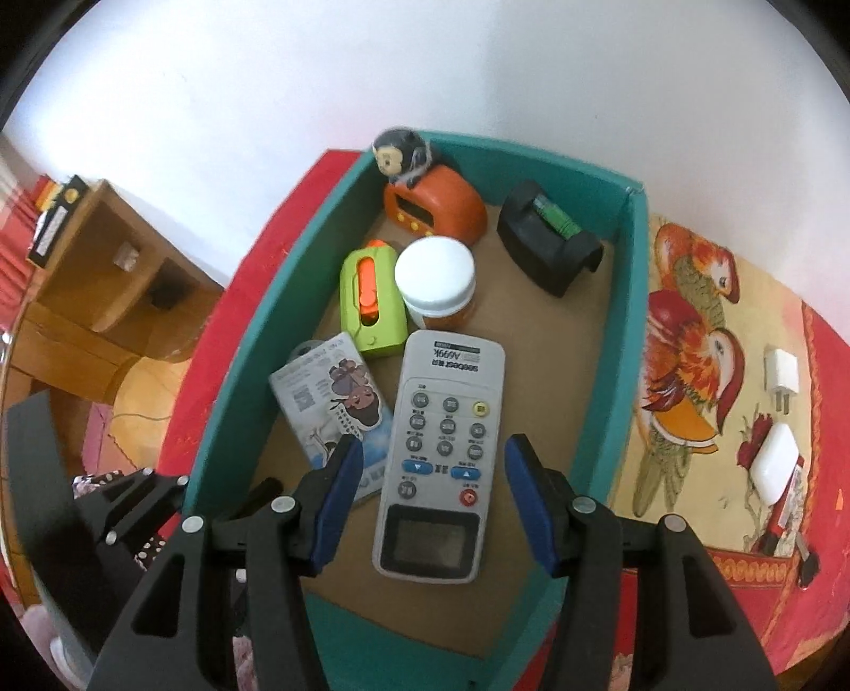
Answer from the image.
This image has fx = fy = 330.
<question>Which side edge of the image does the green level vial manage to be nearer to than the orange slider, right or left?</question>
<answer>right</answer>
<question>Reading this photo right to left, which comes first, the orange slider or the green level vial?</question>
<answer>the green level vial</answer>
